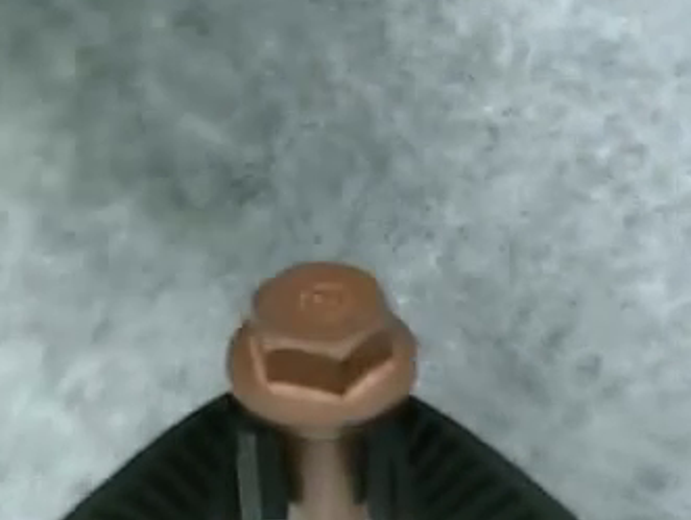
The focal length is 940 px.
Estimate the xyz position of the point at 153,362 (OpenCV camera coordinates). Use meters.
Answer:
(-0.031, 0.016, 0.152)

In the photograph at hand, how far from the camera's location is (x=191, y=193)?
138mm

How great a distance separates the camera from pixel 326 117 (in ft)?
0.435

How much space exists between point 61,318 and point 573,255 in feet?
0.261

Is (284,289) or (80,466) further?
(80,466)

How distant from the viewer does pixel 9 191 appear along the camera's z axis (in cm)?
13.8

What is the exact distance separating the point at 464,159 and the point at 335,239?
23 mm

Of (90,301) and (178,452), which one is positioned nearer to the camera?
(178,452)

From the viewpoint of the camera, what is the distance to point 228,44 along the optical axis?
0.419 feet

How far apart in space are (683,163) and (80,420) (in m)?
0.103

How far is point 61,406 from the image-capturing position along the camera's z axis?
156 mm

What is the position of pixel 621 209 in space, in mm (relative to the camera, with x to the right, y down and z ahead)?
(41, -7, 139)

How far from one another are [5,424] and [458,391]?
0.075 metres

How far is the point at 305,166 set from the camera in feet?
0.446

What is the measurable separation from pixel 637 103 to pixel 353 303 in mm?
53

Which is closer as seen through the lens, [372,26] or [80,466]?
[372,26]

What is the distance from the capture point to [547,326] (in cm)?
14.8

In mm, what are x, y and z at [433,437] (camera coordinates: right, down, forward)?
(11, 22, 116)

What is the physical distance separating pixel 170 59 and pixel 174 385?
5.4 cm

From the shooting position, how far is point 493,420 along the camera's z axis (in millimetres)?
156

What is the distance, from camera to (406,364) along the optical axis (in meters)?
0.112
